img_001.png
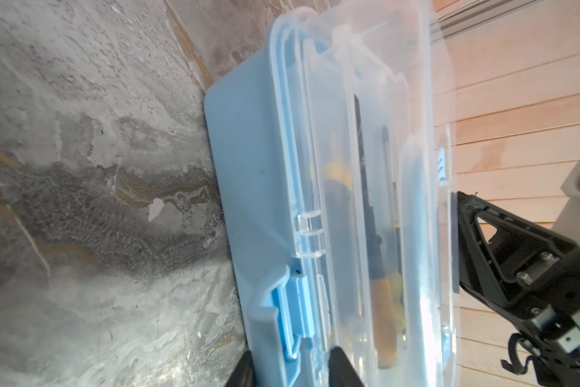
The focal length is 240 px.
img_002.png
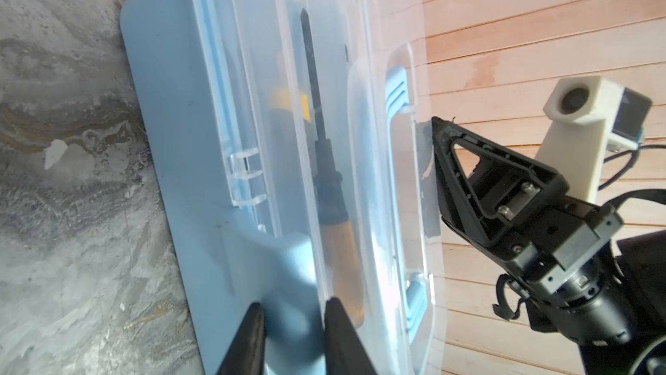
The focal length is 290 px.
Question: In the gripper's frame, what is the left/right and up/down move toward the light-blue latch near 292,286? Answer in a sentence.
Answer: Relative to where the gripper currently aims, the light-blue latch near 292,286 lies 0.0 cm right and 1.4 cm up.

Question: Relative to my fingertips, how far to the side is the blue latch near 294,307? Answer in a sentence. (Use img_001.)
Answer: The lateral offset of the blue latch near 294,307 from the gripper fingertips is 0.2 cm right.

